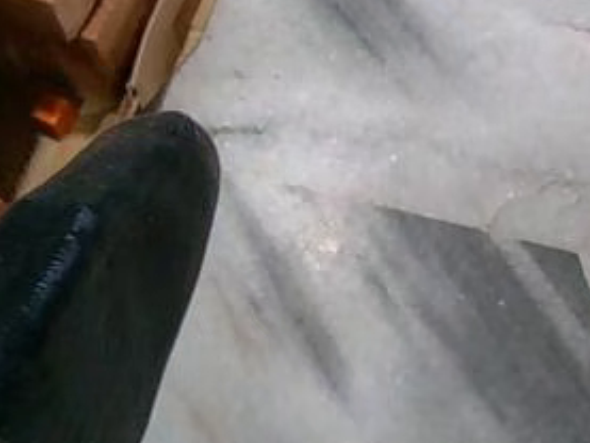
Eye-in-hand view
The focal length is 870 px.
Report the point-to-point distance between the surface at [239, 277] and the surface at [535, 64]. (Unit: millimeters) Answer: 366
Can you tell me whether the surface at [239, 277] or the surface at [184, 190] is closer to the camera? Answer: surface at [184, 190]
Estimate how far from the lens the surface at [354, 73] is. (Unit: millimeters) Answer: 861
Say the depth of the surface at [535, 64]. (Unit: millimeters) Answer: 853
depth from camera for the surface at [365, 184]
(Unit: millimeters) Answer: 825
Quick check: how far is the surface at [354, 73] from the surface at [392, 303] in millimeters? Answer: 237
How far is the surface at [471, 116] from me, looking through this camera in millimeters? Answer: 840
